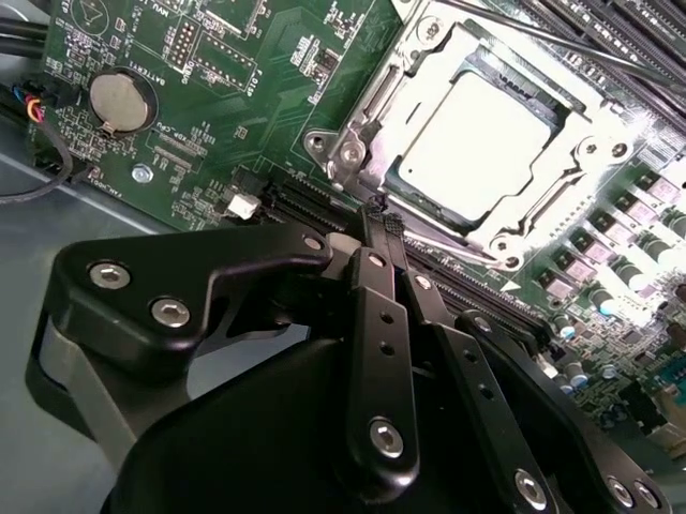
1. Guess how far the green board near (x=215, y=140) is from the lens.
15.7 centimeters.
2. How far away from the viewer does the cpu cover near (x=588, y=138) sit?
14.4 centimeters.
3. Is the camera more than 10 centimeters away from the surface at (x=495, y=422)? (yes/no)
No.
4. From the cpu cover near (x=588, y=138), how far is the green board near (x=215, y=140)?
13.2 centimeters.
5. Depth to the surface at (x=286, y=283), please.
10.6 centimeters.
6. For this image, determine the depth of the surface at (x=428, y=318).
10.7 centimeters.
